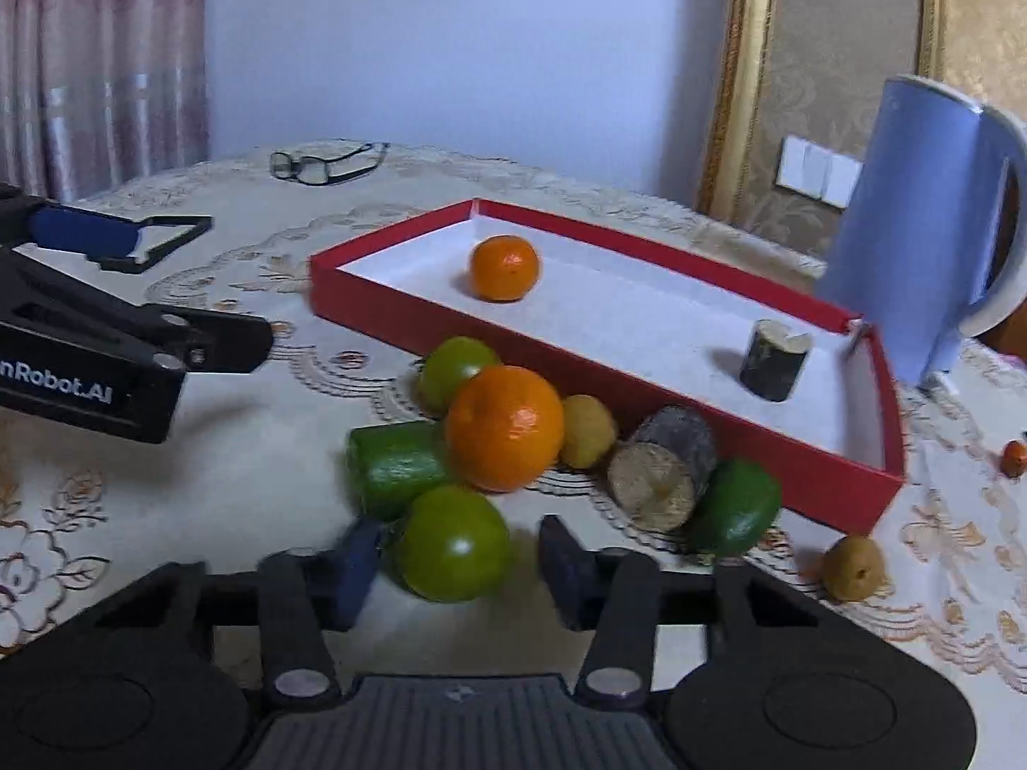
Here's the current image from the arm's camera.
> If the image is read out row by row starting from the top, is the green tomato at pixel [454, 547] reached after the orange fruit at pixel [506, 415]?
yes
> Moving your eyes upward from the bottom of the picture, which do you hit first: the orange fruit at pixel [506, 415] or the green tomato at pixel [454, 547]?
the green tomato
